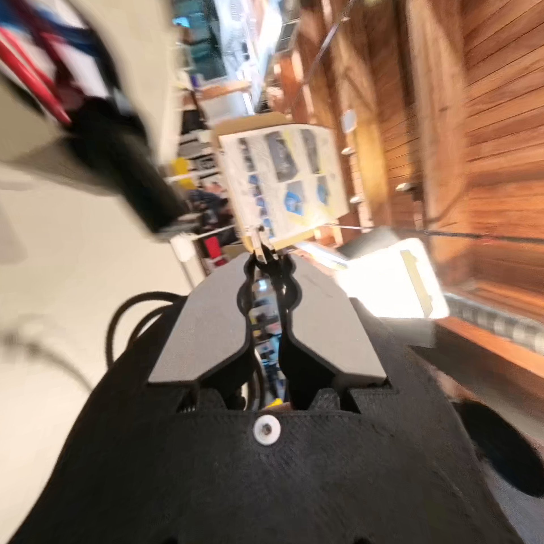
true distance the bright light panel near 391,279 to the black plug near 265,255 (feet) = 2.0
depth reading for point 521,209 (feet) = 6.6
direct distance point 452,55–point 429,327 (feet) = 9.3
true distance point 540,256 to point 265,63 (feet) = 16.8
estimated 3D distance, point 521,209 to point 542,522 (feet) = 12.7
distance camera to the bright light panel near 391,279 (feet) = 2.1
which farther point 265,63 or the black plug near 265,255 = point 265,63
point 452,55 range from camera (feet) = 6.7
